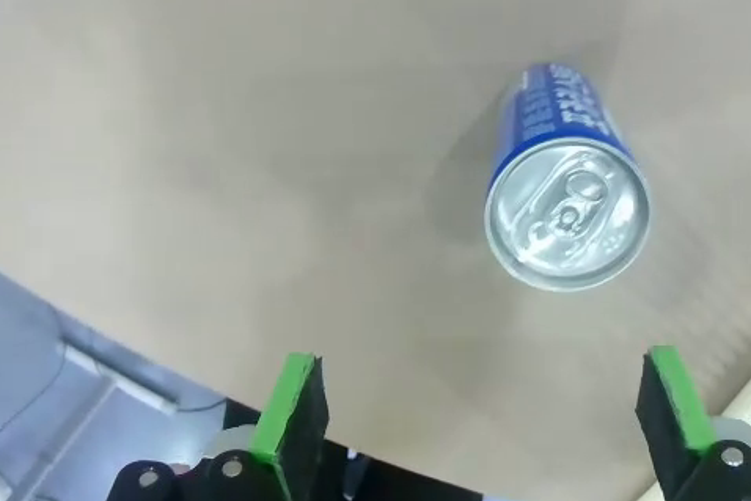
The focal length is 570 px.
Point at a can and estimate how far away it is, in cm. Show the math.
Pixel: (569, 201)
Endpoints: (495, 166), (648, 193)
Size in the image = sqrt((648 - 495)**2 + (193 - 166)**2) = 155 px
True size ~ 4.8 cm
Distance = focal length * true size / size in the image = 570 * 4.8 / 155 = 17.7 cm
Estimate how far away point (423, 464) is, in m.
0.408
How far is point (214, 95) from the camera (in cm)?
30.7
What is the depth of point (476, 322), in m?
0.349
